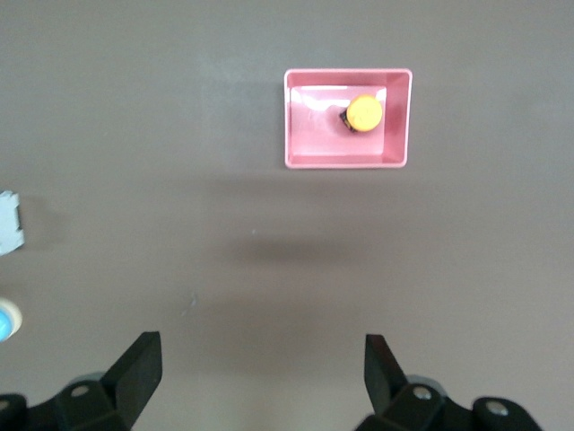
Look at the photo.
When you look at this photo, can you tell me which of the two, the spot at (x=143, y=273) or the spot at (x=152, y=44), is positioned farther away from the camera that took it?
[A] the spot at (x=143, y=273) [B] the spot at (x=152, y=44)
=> [A]
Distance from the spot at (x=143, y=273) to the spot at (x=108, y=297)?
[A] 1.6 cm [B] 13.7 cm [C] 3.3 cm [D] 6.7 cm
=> [D]
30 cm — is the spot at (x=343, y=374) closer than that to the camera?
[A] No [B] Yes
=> [A]
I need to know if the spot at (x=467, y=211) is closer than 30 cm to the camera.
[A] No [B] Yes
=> [A]
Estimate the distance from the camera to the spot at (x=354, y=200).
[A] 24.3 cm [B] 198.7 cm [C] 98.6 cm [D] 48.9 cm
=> [D]
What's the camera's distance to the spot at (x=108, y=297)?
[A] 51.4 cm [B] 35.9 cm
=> [A]
